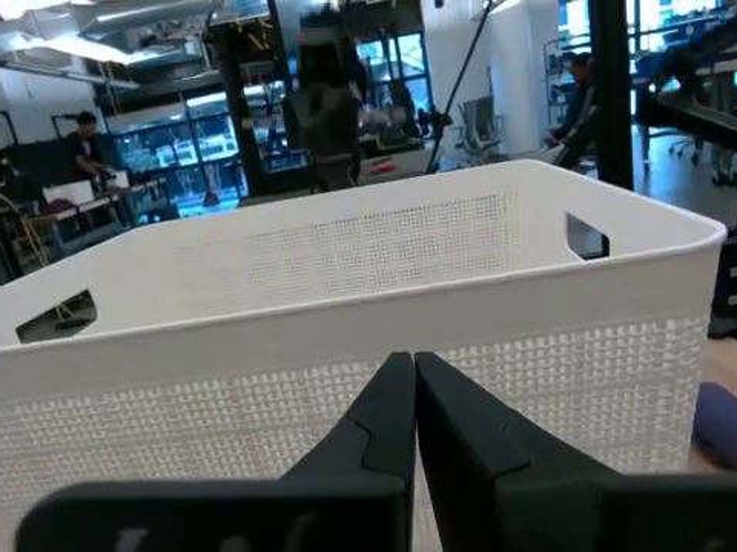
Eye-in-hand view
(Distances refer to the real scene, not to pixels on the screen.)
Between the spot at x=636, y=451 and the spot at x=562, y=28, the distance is 552 centimeters.
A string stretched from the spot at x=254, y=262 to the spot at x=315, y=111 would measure 16 centimeters.
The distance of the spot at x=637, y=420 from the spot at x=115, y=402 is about 18 centimeters.
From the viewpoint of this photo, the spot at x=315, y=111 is 49 centimeters away.
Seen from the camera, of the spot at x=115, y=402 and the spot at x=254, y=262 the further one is the spot at x=254, y=262.
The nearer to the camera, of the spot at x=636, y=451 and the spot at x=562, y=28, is the spot at x=636, y=451.
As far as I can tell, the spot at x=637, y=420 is 17 centimeters from the camera.
